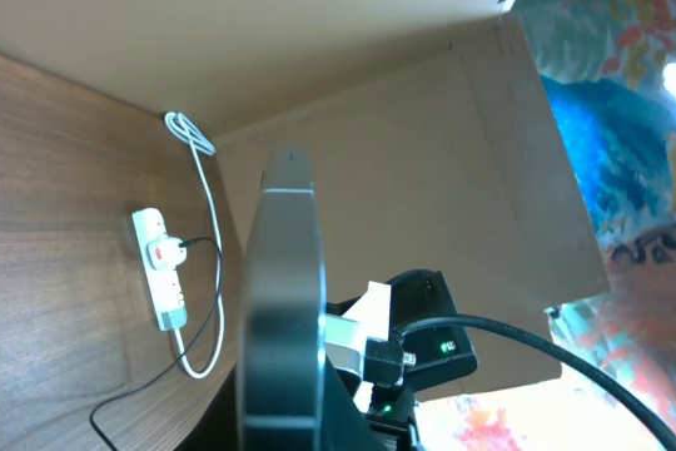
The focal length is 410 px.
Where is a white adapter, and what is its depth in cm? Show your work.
Location: (163, 252)
Edge pixels: (153, 208), (180, 326)
Size in pixels = sqrt((180 - 153)**2 + (326 - 208)**2) = 121 px
Real size ~ 20.4 cm
Depth = focal length * real size / size in pixels = 410 * 20.4 / 121 = 69.1 cm
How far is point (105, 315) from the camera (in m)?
0.551
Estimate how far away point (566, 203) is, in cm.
84.7
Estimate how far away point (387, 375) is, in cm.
16.9
